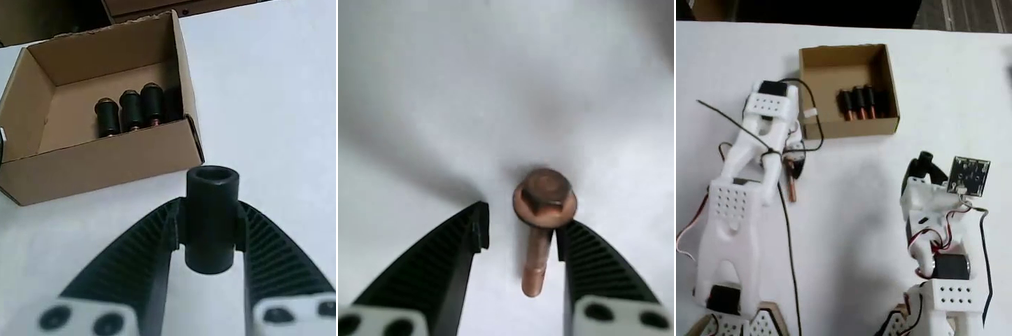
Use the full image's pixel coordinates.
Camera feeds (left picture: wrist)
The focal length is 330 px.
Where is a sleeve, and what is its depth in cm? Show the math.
Position in the image: (212, 226)
Endpoints: (213, 274), (215, 166)
Size in pixels = sqrt((215 - 213)**2 + (274 - 166)**2) = 108 px
Physical size ~ 4.3 cm
Distance from the camera = focal length * physical size / size in pixels = 330 * 4.3 / 108 = 13.1 cm
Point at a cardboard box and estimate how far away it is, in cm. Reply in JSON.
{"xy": [97, 168], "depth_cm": 23.3}
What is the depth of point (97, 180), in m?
0.242
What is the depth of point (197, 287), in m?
0.196
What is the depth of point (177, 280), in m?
0.201
